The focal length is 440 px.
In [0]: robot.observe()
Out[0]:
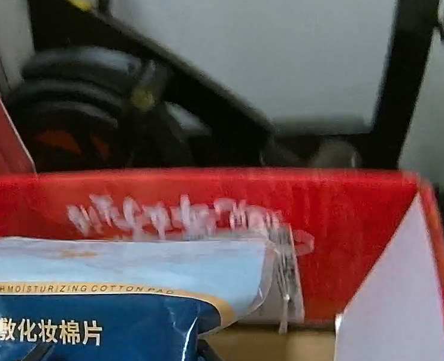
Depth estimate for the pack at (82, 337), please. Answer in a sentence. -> As far as I can tell, the pack at (82, 337) is 13.4 cm from the camera.
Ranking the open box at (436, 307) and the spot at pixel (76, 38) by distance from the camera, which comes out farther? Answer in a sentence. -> Comparing how far the open box at (436, 307) and the spot at pixel (76, 38) are from the camera, the farther is the spot at pixel (76, 38).
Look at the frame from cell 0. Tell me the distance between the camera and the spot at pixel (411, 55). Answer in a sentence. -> The spot at pixel (411, 55) sits 64.5 cm from the camera.
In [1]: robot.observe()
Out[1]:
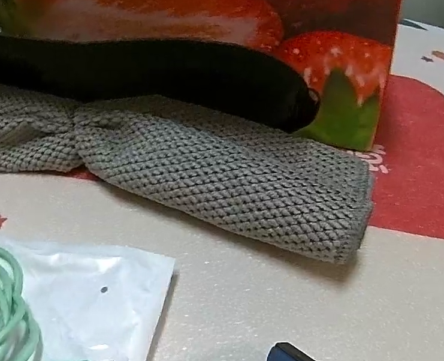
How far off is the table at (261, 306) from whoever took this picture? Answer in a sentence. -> From the lens, the table at (261, 306) is about 17.8 cm away.
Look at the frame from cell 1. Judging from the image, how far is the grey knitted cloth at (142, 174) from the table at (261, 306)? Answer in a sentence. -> The estimated distance from the table at (261, 306) to the grey knitted cloth at (142, 174) is 8.4 cm.
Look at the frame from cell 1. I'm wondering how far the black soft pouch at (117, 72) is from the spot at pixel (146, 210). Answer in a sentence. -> The distance separating the spot at pixel (146, 210) and the black soft pouch at (117, 72) is roughly 7.5 cm.
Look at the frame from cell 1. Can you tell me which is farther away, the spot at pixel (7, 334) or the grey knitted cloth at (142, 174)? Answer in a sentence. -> Of the pair the spot at pixel (7, 334) and the grey knitted cloth at (142, 174), the one farther out is the grey knitted cloth at (142, 174).
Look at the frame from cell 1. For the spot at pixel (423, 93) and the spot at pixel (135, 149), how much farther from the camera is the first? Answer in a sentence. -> Compared with the spot at pixel (135, 149), the spot at pixel (423, 93) is farther from the lens by 11.2 cm.
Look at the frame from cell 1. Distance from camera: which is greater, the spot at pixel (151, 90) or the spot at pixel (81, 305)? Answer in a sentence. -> Of the spot at pixel (151, 90) and the spot at pixel (81, 305), the one sitting further away is the spot at pixel (151, 90).
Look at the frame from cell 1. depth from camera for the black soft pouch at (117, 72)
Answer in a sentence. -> The distance from the camera to the black soft pouch at (117, 72) comes out to 22.6 cm.
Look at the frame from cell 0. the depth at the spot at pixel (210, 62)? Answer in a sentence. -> The range from the camera to the spot at pixel (210, 62) is 101.3 cm.
